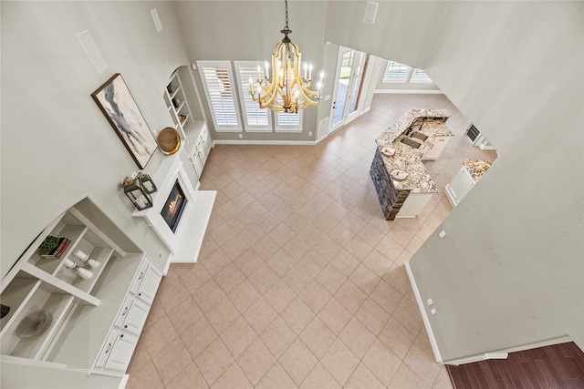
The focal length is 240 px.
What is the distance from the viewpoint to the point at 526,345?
237 cm

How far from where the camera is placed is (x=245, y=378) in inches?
143

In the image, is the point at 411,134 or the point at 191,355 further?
the point at 411,134

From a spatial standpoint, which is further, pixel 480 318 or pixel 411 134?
pixel 411 134

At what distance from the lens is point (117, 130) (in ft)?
11.0

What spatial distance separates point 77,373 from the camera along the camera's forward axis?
287cm

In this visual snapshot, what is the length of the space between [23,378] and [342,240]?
4.78m

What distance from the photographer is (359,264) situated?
4875 mm

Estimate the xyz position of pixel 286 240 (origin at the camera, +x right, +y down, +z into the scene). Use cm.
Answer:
(-11, 100, 524)

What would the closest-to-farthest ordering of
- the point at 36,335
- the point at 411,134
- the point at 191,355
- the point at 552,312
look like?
the point at 552,312, the point at 36,335, the point at 191,355, the point at 411,134

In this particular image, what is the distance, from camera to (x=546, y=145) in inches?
84.1

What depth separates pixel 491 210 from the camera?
2746 mm

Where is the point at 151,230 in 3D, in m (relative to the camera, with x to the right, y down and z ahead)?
(-2.50, 0.65, 4.28)

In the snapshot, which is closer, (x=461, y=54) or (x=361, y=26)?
(x=461, y=54)

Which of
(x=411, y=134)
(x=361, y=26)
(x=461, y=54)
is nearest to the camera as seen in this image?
(x=461, y=54)

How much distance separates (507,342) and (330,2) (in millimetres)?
6089

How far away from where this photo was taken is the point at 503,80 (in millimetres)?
2578

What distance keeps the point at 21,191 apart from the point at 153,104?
8.75ft

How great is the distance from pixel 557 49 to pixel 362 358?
4389mm

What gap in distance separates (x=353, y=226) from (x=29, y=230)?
508cm

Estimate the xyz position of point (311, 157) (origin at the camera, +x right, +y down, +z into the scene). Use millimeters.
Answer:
(584, -1113, 7137)

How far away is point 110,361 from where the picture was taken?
10.8 ft

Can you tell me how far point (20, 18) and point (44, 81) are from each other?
1.74 feet
